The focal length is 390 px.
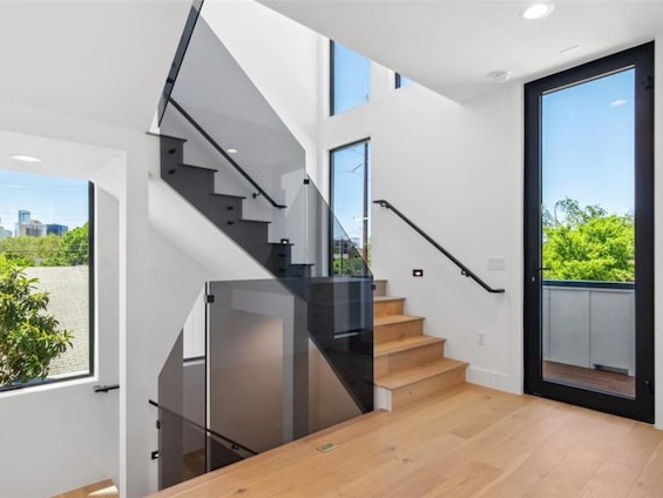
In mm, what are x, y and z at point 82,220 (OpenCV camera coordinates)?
(-2892, -335, 4431)

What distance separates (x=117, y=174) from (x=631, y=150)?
13.3ft

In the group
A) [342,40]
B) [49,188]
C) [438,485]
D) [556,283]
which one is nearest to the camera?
[438,485]

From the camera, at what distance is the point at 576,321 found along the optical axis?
134 inches

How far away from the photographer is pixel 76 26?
221cm

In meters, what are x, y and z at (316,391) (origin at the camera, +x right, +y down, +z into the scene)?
(-0.13, 1.15, 3.16)

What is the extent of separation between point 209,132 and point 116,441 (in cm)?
362

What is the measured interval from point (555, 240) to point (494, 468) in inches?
81.6

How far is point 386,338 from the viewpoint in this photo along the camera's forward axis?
3968 millimetres

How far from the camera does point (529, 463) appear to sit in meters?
2.38

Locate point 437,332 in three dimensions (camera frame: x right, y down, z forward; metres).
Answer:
(1.13, 0.90, 4.24)

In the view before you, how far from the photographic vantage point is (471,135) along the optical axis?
4066 mm

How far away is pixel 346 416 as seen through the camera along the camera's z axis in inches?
127

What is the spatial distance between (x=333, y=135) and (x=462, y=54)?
298 cm

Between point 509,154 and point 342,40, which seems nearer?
point 342,40

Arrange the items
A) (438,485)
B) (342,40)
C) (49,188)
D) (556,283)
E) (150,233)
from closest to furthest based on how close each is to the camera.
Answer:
1. (438,485)
2. (342,40)
3. (556,283)
4. (49,188)
5. (150,233)

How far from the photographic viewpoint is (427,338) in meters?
4.15

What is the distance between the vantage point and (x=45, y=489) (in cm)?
389

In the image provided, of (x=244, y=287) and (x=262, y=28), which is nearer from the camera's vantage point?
(x=244, y=287)

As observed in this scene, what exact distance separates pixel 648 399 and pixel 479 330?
1.32 metres

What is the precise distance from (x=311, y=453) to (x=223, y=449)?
62 centimetres

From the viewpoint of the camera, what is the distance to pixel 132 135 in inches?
115
